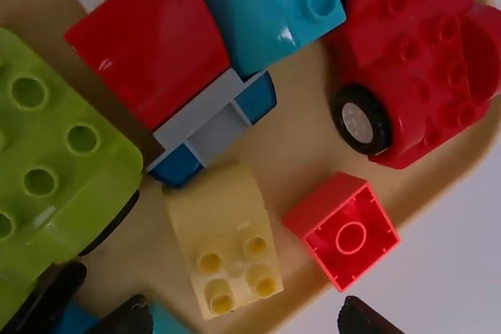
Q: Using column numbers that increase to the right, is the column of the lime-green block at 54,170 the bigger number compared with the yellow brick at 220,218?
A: no
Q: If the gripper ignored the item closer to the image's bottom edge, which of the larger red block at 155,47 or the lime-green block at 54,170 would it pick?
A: the larger red block
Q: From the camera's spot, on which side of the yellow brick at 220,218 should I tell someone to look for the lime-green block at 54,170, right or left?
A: left
